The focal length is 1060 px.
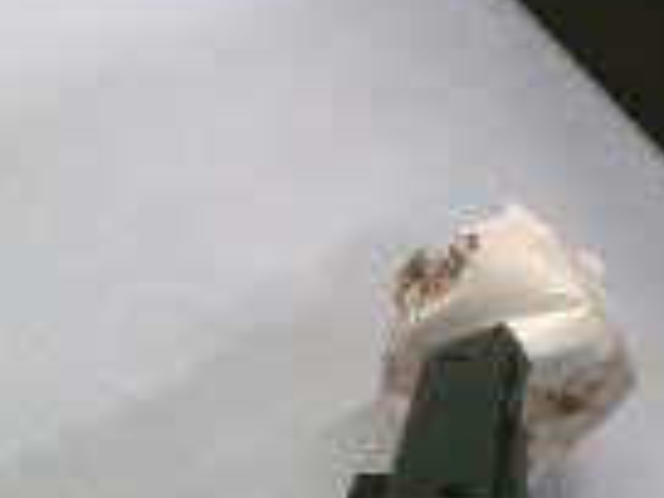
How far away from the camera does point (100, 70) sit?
6.90 inches

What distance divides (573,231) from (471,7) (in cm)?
4.5

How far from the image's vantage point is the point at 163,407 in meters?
0.150

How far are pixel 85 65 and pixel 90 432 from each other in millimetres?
59

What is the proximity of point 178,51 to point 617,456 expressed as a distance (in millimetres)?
93

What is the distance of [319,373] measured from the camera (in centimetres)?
15.2

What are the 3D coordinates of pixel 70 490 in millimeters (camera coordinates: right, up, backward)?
(-33, -32, -144)

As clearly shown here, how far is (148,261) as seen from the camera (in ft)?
0.526

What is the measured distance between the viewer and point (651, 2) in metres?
0.153

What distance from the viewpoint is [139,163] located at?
168 mm

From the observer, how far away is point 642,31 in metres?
0.158

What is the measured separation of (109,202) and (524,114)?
0.214ft

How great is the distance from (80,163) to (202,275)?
0.025m

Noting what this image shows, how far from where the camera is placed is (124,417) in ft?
0.489

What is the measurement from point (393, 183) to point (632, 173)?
39mm

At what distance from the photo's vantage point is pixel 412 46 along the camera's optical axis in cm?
17.9

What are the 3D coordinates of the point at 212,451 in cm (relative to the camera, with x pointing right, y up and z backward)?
(-1.6, -2.7, -14.7)

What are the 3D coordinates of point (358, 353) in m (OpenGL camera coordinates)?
(0.004, -0.015, -0.153)
